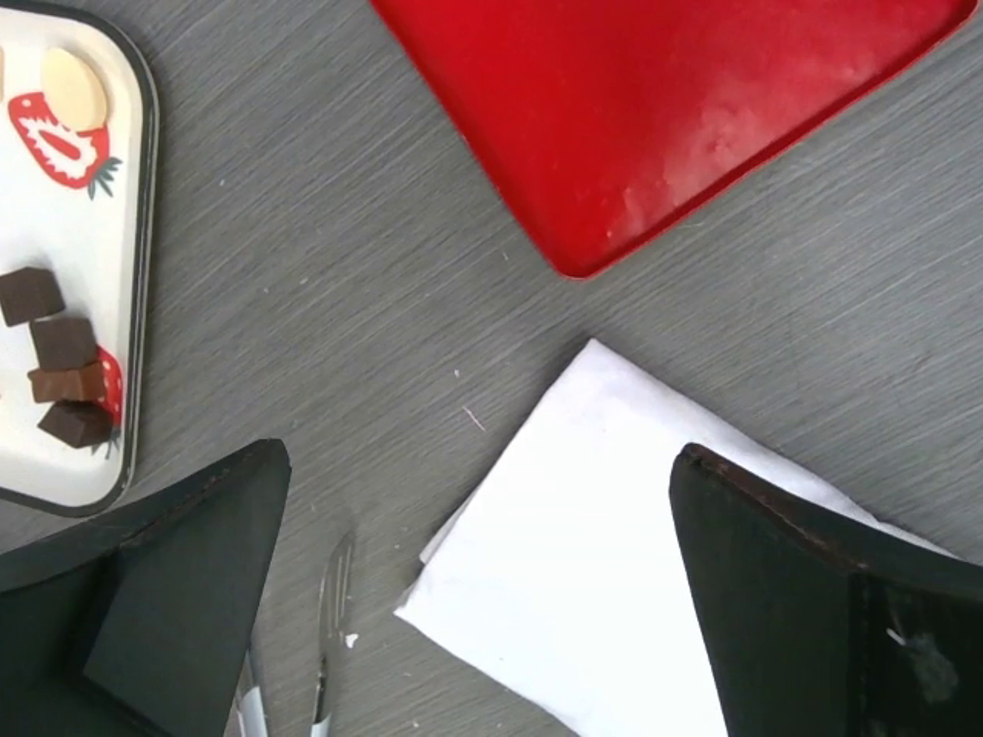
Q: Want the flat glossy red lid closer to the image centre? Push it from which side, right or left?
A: Right
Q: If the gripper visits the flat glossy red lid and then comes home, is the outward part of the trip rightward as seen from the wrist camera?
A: Yes
